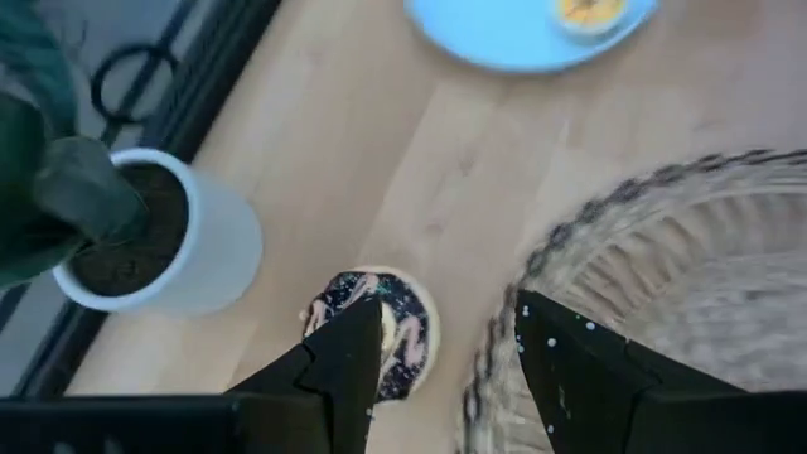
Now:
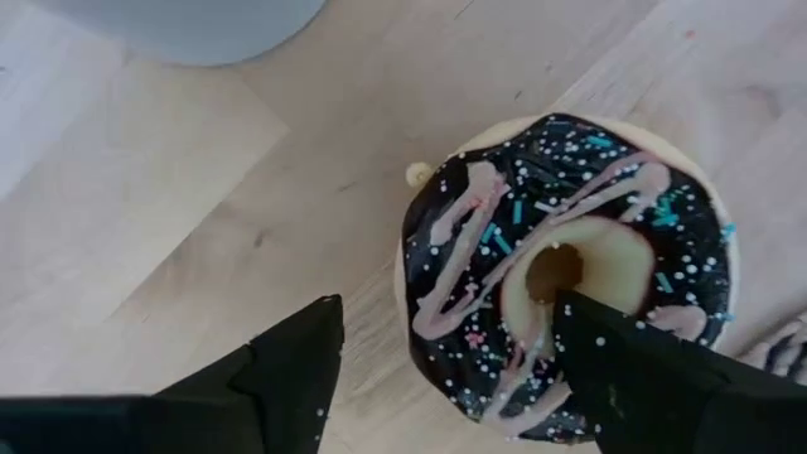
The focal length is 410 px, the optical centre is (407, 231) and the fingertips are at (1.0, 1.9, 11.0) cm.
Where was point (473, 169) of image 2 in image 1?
[314, 304]
